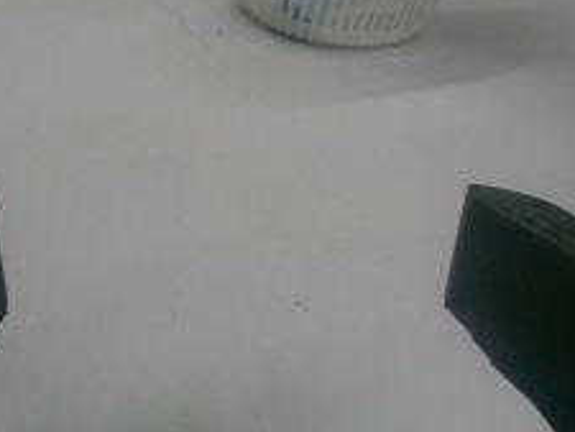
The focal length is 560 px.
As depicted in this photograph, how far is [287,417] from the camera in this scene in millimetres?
153

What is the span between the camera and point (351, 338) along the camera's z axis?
0.591ft

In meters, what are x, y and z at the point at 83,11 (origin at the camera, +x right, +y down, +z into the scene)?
(-0.117, -0.117, 0.310)

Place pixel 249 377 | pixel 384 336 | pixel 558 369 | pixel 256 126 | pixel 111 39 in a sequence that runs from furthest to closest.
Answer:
1. pixel 111 39
2. pixel 256 126
3. pixel 384 336
4. pixel 249 377
5. pixel 558 369

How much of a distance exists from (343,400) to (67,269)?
9.5cm

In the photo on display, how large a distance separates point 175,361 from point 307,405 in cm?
4.0

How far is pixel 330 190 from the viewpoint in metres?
0.24

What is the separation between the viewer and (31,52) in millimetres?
265

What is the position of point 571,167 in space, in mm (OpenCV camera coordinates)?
(136, -23, 296)

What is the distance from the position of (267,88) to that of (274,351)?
16.0 cm

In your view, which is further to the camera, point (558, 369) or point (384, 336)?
point (384, 336)

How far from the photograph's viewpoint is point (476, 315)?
0.326 ft

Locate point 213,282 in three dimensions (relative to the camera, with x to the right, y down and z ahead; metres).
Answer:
(-0.025, 0.022, 0.183)

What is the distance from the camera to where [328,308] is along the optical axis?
7.38 inches

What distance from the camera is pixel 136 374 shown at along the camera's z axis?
5.92 inches

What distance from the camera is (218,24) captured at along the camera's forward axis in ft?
1.09

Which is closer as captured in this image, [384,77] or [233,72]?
[233,72]

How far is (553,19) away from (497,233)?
1.423 feet

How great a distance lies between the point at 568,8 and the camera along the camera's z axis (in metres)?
0.49

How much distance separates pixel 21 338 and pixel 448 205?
0.585 feet

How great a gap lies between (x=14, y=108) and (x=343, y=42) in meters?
0.19

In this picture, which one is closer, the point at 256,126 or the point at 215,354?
the point at 215,354

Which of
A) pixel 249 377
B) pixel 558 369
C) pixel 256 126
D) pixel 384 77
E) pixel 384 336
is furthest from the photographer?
pixel 384 77
